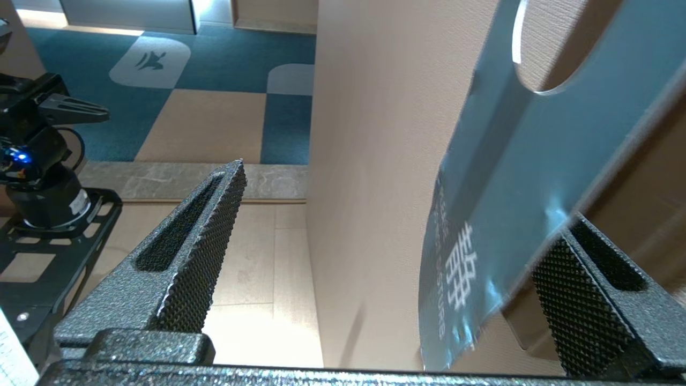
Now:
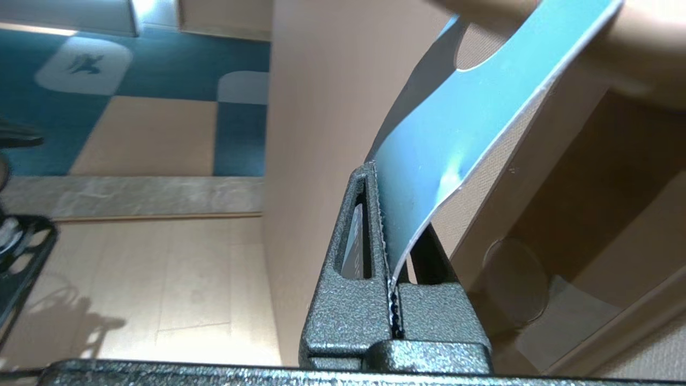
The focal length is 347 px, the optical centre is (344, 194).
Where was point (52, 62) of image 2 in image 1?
[123, 60]
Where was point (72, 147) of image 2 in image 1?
[138, 136]
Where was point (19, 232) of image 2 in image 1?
[90, 203]
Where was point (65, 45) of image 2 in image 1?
[134, 44]
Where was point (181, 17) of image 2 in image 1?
[235, 15]
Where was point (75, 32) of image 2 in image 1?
[143, 32]
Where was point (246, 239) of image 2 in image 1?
[290, 224]
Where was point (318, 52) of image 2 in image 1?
[358, 29]
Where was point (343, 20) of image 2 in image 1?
out of view
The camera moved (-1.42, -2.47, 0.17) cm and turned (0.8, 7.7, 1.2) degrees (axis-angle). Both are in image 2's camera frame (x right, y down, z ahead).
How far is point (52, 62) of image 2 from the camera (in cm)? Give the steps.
Same point in image 1: (123, 60)
Lens distortion: small
With the camera's turn undone = (123, 60) rotated by (-0.8, -7.7, -1.2) degrees = (49, 58)
Shift in y = 58 - 62 = -4 px, too small to triangulate
Estimated depth ≈ 191.8 cm
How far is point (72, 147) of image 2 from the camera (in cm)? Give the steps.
Same point in image 1: (138, 136)
Lens distortion: small
With the camera's turn undone = (138, 136) rotated by (-0.8, -7.7, -1.2) degrees = (68, 141)
Shift in y = 141 - 147 = -6 px, too small to triangulate
Estimated depth ≈ 144.2 cm
